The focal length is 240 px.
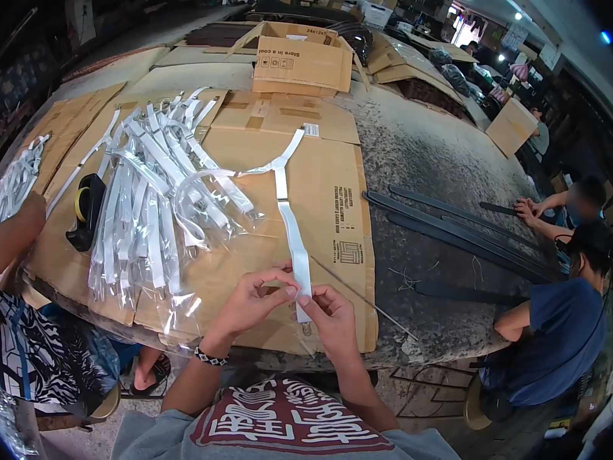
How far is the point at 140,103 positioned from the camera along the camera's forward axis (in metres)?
0.70

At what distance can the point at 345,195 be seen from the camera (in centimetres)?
62.6

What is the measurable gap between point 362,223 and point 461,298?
0.37m

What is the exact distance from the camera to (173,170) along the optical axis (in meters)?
0.53

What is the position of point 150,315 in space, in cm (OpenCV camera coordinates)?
(-31.6, 17.2, 37.9)

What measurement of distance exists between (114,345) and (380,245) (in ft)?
2.46

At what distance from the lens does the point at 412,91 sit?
102.9cm

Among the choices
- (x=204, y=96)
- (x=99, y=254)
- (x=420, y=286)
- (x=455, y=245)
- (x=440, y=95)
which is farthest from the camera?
(x=440, y=95)

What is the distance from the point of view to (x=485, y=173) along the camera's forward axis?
0.91m

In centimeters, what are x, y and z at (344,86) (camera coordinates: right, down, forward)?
(13.8, -51.7, 73.0)

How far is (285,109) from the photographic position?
30.48 inches

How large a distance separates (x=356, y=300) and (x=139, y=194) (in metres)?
0.57

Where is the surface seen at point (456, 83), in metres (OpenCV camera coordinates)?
(1.256, -1.232, 1.380)

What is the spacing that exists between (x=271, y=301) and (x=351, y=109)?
0.84 m

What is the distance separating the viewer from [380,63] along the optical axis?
111.8cm

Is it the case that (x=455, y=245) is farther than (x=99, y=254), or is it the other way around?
(x=455, y=245)

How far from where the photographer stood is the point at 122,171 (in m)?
0.47

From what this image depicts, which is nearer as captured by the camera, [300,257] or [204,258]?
[300,257]

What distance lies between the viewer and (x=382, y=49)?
116.0cm

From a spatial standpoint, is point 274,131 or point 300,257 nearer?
point 300,257

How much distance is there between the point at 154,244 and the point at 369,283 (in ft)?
1.58

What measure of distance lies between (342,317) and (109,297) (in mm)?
481

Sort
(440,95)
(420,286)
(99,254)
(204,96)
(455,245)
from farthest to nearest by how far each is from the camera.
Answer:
(440,95) → (204,96) → (455,245) → (420,286) → (99,254)
